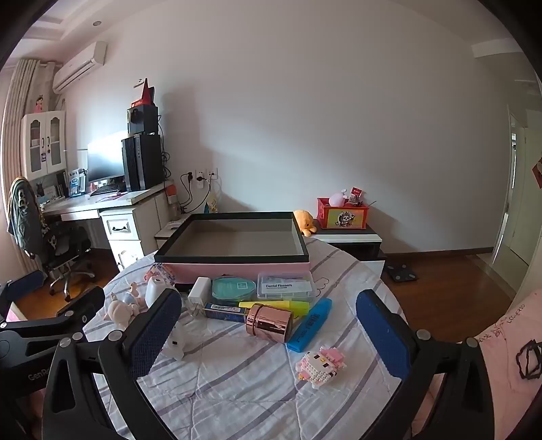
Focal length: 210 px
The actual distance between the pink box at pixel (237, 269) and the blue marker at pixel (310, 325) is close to 154 millimetres.
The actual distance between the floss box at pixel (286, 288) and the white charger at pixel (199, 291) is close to 133 millimetres.
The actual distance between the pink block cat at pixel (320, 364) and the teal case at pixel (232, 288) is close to 179 millimetres.
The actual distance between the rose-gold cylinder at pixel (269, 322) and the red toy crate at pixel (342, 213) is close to 1215 millimetres.
